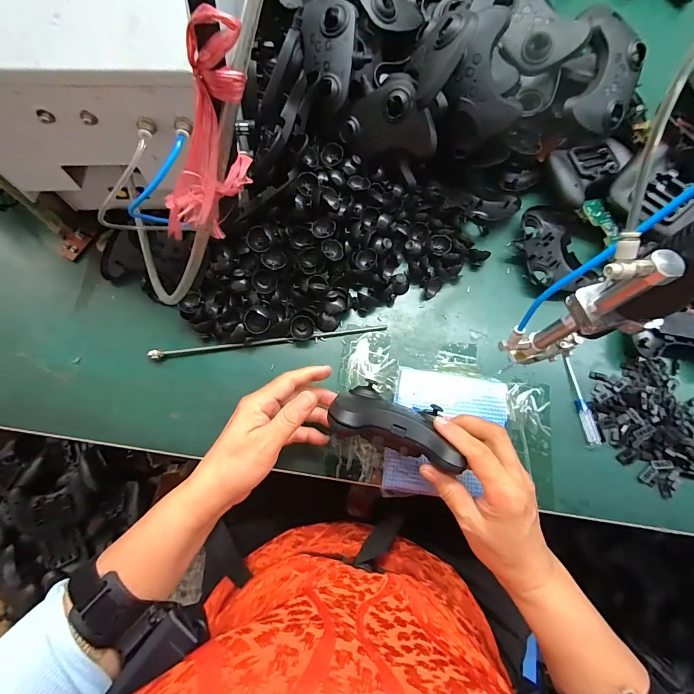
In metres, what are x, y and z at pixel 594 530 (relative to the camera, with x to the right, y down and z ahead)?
(0.527, 0.390, 0.778)

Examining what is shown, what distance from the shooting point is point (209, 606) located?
40.4cm

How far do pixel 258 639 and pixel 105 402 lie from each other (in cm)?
29.9

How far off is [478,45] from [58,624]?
2.117 feet

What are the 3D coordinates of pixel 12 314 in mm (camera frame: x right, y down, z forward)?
(-399, -39, 436)

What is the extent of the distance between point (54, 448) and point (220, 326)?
0.548 m

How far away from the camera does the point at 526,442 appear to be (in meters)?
0.405

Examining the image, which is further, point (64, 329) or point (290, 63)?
point (64, 329)

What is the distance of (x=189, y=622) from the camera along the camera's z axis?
0.263 meters

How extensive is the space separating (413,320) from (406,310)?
0.047ft

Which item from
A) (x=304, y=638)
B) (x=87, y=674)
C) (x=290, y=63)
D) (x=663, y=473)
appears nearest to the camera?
(x=304, y=638)

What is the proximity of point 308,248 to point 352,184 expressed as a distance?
0.336 ft

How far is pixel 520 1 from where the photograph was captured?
1.407ft

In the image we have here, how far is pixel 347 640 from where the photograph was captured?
220mm

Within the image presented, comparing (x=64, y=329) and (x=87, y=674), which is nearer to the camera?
(x=87, y=674)

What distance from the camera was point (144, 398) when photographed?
0.403 m

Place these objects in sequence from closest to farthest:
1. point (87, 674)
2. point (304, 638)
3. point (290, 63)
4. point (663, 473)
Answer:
point (304, 638) < point (87, 674) < point (290, 63) < point (663, 473)

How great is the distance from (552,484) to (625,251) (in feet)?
0.981

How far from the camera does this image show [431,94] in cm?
36.7

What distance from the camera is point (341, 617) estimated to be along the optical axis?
0.251m

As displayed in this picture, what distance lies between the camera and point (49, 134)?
0.998 feet

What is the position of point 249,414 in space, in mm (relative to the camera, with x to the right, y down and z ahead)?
(-81, 56, 301)

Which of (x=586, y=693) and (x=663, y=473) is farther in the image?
(x=663, y=473)
